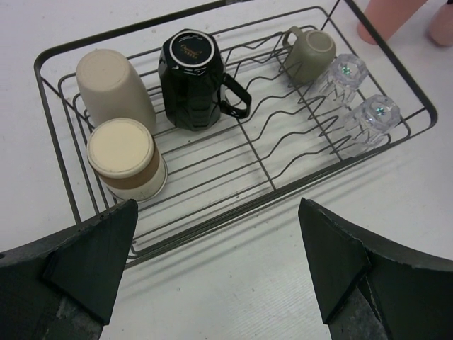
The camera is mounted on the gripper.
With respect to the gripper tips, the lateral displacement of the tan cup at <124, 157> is 94 mm to the left.
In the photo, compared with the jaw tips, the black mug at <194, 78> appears higher.
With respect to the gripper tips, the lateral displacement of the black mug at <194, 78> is 28 mm to the left.
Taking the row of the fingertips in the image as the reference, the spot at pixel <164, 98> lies above it.
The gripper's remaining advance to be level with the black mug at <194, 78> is 180 mm.
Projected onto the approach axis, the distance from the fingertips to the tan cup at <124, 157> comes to 109 mm.
